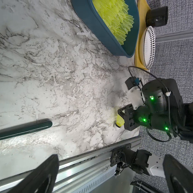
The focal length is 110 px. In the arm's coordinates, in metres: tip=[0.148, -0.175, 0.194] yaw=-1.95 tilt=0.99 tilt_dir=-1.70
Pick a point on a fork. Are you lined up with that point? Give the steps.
Fork: pixel (22, 129)
Spot straight below the gripper: (25, 112)
Offset right in the picture ≈ -0.010 m
Offset up in the picture ≈ -0.024 m
Picture right, in the arm's axes = (cos(yaw), sin(yaw)) = (cos(-1.95), sin(-1.95)) = (-0.370, -0.929)
Picture up, in the arm's axes = (-sin(yaw), cos(yaw)) = (0.929, -0.370)
Move = offset right × picture right + offset up × picture up = -0.010 × (-0.370, -0.929) + (-0.024) × (0.929, -0.370) = (-0.019, 0.018) m
New position = tip + move = (0.148, -0.175) + (-0.019, 0.018) = (0.129, -0.157) m
Length of the move = √((-0.019)² + 0.018²) = 0.026 m
Lined up (within 0.02 m)? 0.026 ≥ 0.02, so no
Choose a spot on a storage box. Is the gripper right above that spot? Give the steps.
Storage box: pixel (101, 34)
Spot straight below the gripper: (25, 112)
Offset right in the picture ≈ 0.183 m
Offset up in the picture ≈ 0.151 m
Picture right, in the arm's axes = (cos(yaw), sin(yaw)) = (cos(-1.95), sin(-1.95)) = (-0.370, -0.929)
Picture up, in the arm's axes = (-sin(yaw), cos(yaw)) = (0.929, -0.370)
Move = offset right × picture right + offset up × picture up = 0.183 × (-0.370, -0.929) + 0.151 × (0.929, -0.370) = (0.073, -0.226) m
New position = tip + move = (0.148, -0.175) + (0.073, -0.226) = (0.221, -0.401) m
Length of the move = √(0.073² + (-0.226)²) = 0.237 m
Lined up (within 0.02 m)? 0.237 ≥ 0.02, so no
